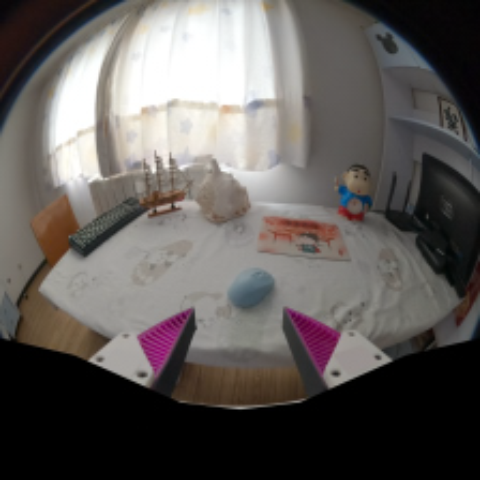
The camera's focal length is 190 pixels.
If the cartoon figurine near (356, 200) were knocked straight sideways toward the farther of the photo's left and right edges, which edge would it head for, right or left?
a) left b) right
a
After rotating the image a quarter turn to the left, would the cartoon figurine sit below or above the model sailing ship?
a) below b) above
b
If objects in the photo were listed from top to bottom, which of the cartoon figurine or the pale blue computer mouse would come earlier?
a) the cartoon figurine b) the pale blue computer mouse
a
If the two objects switched spots, which would shift left in the camera's view, the pale blue computer mouse or the model sailing ship?
a) the pale blue computer mouse b) the model sailing ship
a
Using a heat-style depth colormap where near is light and far is dark, would the model sailing ship or the pale blue computer mouse be the darker patch? Select the model sailing ship or the pale blue computer mouse.
a) the model sailing ship b) the pale blue computer mouse
a
If the two objects were actually the same size, which would look smaller in the image, the pale blue computer mouse or the cartoon figurine?
a) the pale blue computer mouse b) the cartoon figurine
b
